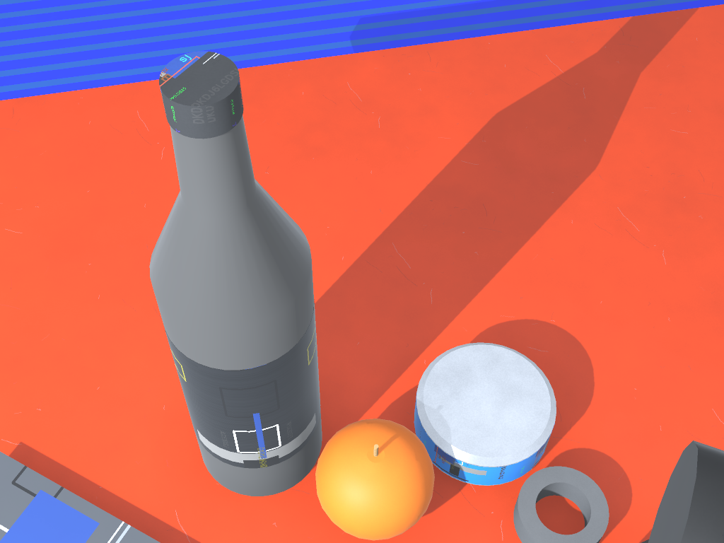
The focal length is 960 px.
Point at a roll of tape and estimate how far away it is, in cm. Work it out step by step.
Position in the image: (565, 488)
Endpoints: (515, 504), (606, 504)
Size in the image = 606 − 515 = 91 px
Physical size ≈ 5.3 cm
Distance = focal length × physical size / size in the image = 960 × 5.3 / 91 = 55.9 cm
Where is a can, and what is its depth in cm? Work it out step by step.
Position in the image: (484, 413)
Endpoints: (459, 479), (507, 347)
Size in the image = √((507 − 459)² + (479 − 347)²) = 140 px
Physical size ≈ 8.7 cm
Distance = focal length × physical size / size in the image = 960 × 8.7 / 140 = 59.7 cm
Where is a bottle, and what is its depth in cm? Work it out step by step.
Position in the image: (235, 292)
Endpoints: (155, 295), (310, 251)
Size in the image = √((310 − 155)² + (295 − 251)²) = 161 px
Physical size ≈ 7.3 cm
Distance = focal length × physical size / size in the image = 960 × 7.3 / 161 = 43.5 cm
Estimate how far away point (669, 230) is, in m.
0.706
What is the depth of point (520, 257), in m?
0.691
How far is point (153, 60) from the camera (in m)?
2.077
